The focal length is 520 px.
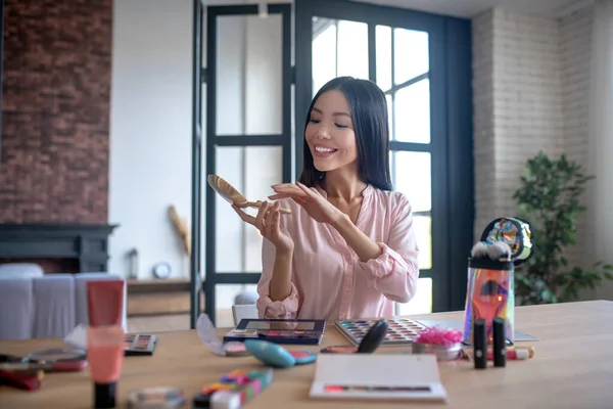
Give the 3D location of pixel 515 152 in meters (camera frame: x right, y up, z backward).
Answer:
(1.63, 0.40, -4.08)

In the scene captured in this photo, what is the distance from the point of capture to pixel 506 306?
96 centimetres

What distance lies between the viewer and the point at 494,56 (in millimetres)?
4035

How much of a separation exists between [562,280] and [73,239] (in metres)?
4.96

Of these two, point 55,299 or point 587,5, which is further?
point 587,5

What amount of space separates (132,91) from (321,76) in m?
3.64

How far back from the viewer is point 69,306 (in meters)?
2.69

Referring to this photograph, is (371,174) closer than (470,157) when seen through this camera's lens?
Yes

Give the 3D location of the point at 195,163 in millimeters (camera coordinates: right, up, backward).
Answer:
(-644, 240, -3045)

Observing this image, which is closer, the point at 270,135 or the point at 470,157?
the point at 270,135

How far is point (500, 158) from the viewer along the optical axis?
13.2 feet

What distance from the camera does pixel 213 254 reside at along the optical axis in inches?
128

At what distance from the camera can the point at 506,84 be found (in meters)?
4.08

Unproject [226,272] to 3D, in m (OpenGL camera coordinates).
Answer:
(-0.51, -0.43, -3.31)

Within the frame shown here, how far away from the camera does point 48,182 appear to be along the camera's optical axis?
595 cm

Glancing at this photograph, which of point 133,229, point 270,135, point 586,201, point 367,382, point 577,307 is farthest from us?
point 133,229

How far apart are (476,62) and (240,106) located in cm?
210

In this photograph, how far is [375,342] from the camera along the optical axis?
890mm

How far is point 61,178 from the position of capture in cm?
598

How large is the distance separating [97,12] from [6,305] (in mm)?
4641

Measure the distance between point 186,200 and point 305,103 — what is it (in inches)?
136

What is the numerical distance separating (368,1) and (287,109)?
1.13 meters

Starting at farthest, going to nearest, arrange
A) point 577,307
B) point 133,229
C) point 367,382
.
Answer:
point 133,229 → point 577,307 → point 367,382
